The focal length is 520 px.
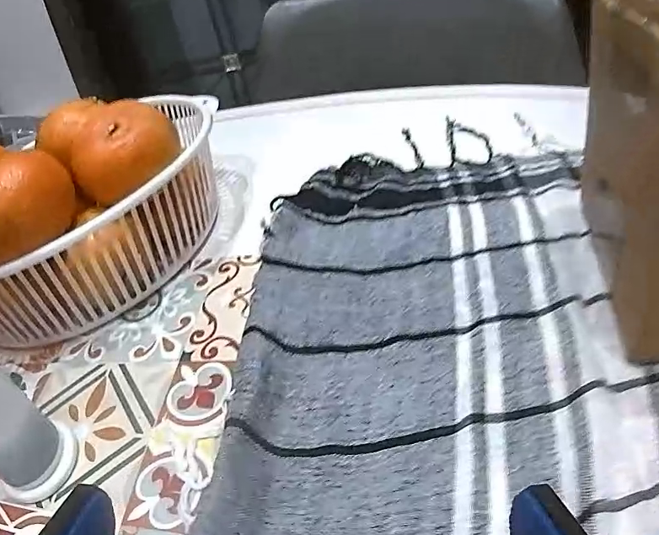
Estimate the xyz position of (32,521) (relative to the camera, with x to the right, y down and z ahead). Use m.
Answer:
(-0.149, 0.122, 0.204)

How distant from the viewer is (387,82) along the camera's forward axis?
1.852ft

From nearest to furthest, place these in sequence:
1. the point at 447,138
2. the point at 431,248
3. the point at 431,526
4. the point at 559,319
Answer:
1. the point at 431,526
2. the point at 559,319
3. the point at 431,248
4. the point at 447,138

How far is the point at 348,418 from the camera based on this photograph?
0.226 metres

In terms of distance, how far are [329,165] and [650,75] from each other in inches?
11.19

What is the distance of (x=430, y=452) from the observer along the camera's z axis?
0.675ft

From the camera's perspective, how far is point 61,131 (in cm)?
30.5

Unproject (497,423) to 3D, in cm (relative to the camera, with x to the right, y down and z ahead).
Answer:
(7.4, 6.6, 21.1)

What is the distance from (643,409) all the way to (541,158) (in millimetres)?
238

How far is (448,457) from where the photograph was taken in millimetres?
201

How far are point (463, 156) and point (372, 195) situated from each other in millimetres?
94

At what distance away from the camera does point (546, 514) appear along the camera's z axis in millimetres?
90

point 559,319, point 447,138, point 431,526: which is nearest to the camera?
point 431,526

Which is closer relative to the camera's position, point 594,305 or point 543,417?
point 543,417

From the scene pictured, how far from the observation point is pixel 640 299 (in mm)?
206

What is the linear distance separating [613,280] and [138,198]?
26.4 centimetres

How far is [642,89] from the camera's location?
0.188 meters

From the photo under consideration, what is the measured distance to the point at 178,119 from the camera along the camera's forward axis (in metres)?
0.413

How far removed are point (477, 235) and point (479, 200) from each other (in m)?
0.043

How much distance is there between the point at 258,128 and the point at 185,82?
3.760 feet

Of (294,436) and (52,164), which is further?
(52,164)

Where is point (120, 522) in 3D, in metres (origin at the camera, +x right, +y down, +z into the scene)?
(-0.096, 0.114, 0.201)

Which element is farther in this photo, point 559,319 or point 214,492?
point 559,319
